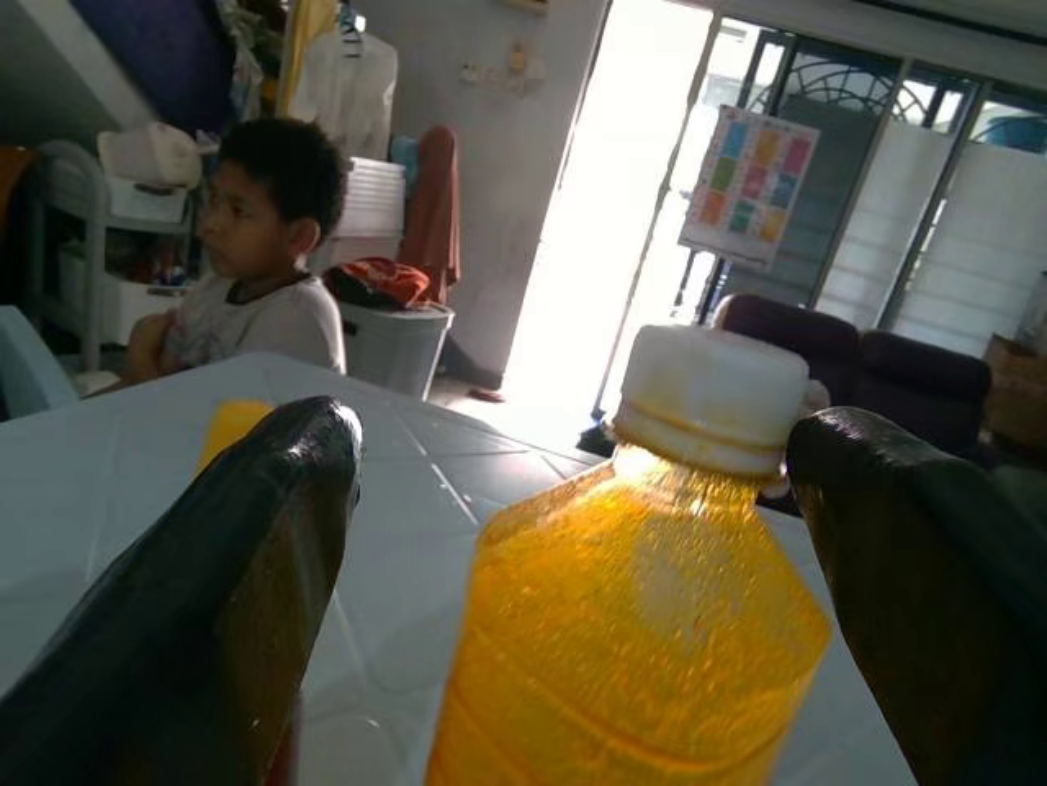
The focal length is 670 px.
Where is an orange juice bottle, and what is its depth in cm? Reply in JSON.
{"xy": [645, 637], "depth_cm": 9.8}
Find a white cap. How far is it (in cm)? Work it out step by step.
Position in the image: (710, 397)
Opposite edges: (626, 377), (795, 420)
Size in the image = sqrt((795 - 626)^2 + (420 - 377)^2) = 174 px
Real size: about 2.6 cm
Depth = focal length * real size / size in the image = 670 * 2.6 / 174 = 10.0 cm
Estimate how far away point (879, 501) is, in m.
0.07
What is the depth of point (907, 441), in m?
0.08
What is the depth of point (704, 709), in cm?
9.7
